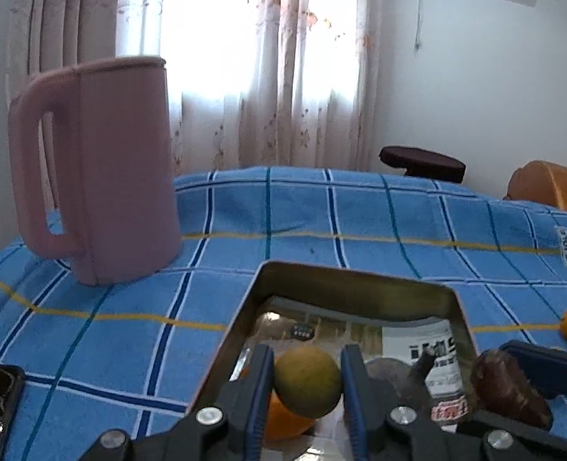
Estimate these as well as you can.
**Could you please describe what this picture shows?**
A gripper is at a round fruit above an open container holding other round items, on a table with a checked cloth and a jug, with a curtained window behind.

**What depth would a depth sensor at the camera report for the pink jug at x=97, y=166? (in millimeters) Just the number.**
249

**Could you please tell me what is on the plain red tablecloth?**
The tablecloth is actually blue and checked.

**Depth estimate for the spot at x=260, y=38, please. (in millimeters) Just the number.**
1200

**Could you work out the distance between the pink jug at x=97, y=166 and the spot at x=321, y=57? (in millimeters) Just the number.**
1741

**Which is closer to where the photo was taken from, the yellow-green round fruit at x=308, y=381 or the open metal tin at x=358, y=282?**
yellow-green round fruit

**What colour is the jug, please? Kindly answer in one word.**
Pink

